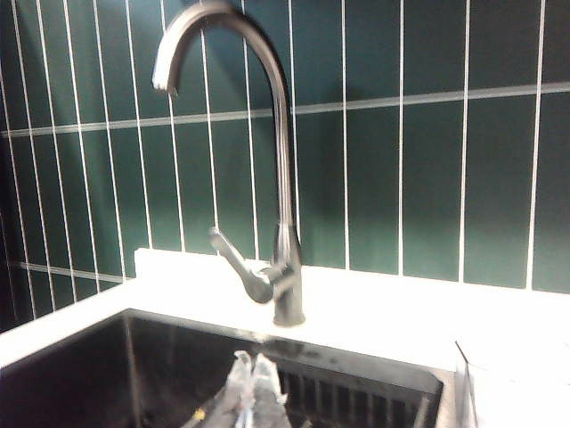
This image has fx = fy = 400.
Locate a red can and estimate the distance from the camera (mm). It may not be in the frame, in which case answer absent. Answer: absent
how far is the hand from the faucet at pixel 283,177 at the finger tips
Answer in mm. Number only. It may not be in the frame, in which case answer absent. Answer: 436
